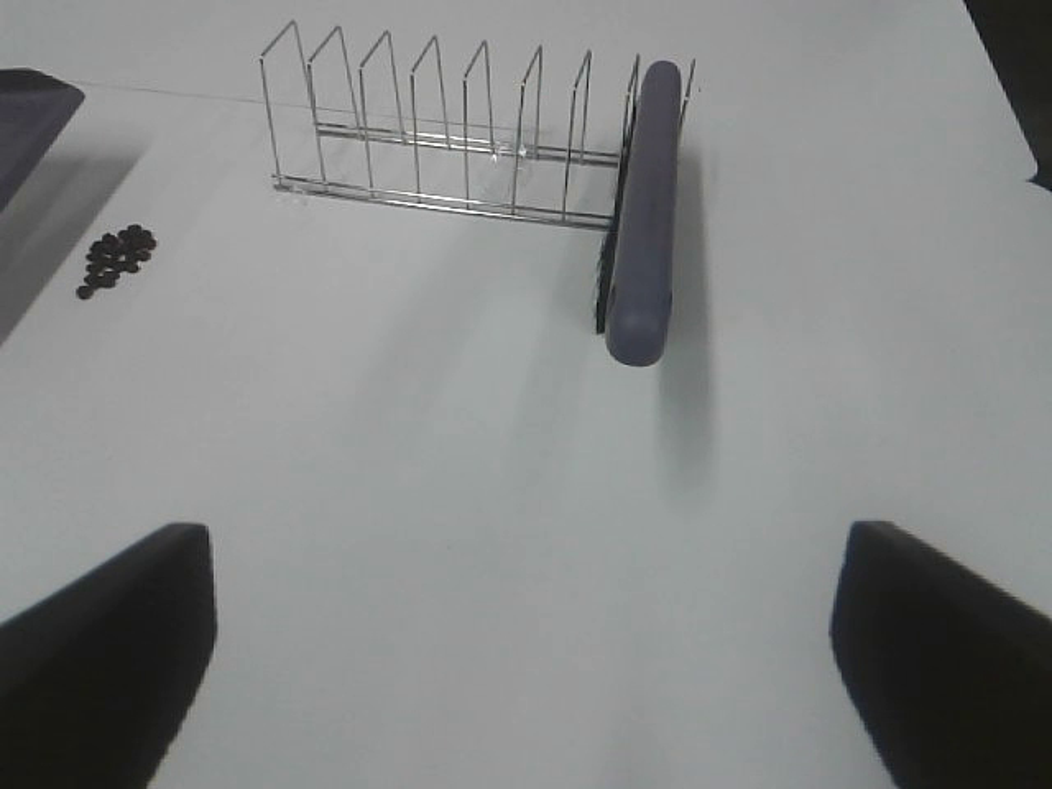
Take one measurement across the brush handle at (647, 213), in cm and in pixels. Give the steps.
Physical size: about 2.6 cm
Edge pixels: (621, 210), (673, 216)
Size in pixels = sqrt((673 - 621)^2 + (216 - 210)^2) = 52 px
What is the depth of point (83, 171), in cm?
63.3
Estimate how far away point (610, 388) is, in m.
0.500
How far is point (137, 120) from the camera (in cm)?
68.5
